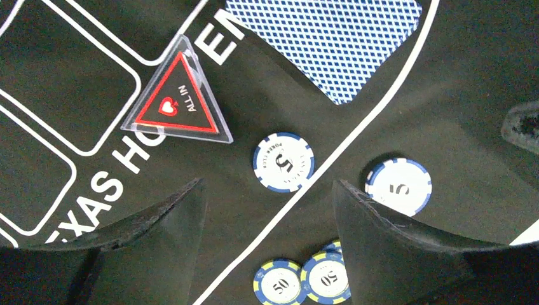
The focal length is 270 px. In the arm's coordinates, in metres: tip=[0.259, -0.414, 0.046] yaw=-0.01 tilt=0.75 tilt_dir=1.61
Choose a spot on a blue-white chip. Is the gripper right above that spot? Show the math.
Blue-white chip: pixel (283, 159)
Spot straight below the gripper: (269, 173)
Gap right in the image ≈ 0.009 m
Gap up in the image ≈ 0.010 m
Image right, in the arm's axes = (cos(yaw), sin(yaw)) = (cos(-0.01), sin(-0.01)) = (1.000, -0.010)
Image up, in the arm's axes = (-sin(yaw), cos(yaw)) = (0.010, 1.000)
Move = gap right * image right + gap up * image up = 0.009 * (1.000, -0.010) + 0.010 * (0.010, 1.000) = (0.009, 0.010) m
Goal = tip + move = (0.259, -0.414) + (0.009, 0.010) = (0.268, -0.404) m
Length of the move = sqrt(0.009^2 + 0.010^2) = 0.013 m
Lined up (within 0.02 m)? 0.013 < 0.02, so yes
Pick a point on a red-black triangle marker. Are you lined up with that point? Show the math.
Red-black triangle marker: pixel (175, 110)
Spot straight below the gripper: (269, 173)
Gap right in the image ≈ -0.059 m
Gap up in the image ≈ 0.041 m
Image right, in the arm's axes = (cos(yaw), sin(yaw)) = (cos(-0.01), sin(-0.01)) = (1.000, -0.010)
Image up, in the arm's axes = (-sin(yaw), cos(yaw)) = (0.010, 1.000)
Move = gap right * image right + gap up * image up = -0.059 * (1.000, -0.010) + 0.041 * (0.010, 1.000) = (-0.059, 0.042) m
Goal = tip + move = (0.259, -0.414) + (-0.059, 0.042) = (0.200, -0.372) m
Length of the move = sqrt((-0.059)^2 + 0.042^2) = 0.072 m
Lined up (within 0.02 m)? 0.072 >= 0.02, so no
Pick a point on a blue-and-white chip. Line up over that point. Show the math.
Blue-and-white chip: pixel (276, 283)
Spot straight below the gripper: (269, 173)
Gap right in the image ≈ 0.004 m
Gap up in the image ≈ -0.080 m
Image right, in the arm's axes = (cos(yaw), sin(yaw)) = (cos(-0.01), sin(-0.01)) = (1.000, -0.010)
Image up, in the arm's axes = (-sin(yaw), cos(yaw)) = (0.010, 1.000)
Move = gap right * image right + gap up * image up = 0.004 * (1.000, -0.010) + (-0.080) * (0.010, 1.000) = (0.003, -0.080) m
Goal = tip + move = (0.259, -0.414) + (0.003, -0.080) = (0.262, -0.494) m
Length of the move = sqrt(0.003^2 + (-0.080)^2) = 0.080 m
Lined up before moving (within 0.02 m)? 0.080 >= 0.02, so no
